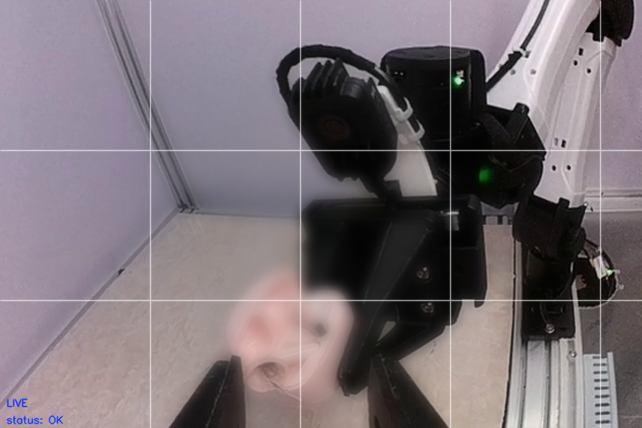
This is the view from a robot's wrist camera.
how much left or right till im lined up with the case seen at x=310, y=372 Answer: 0.3cm right
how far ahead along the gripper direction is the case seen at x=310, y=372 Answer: approximately 3.0cm
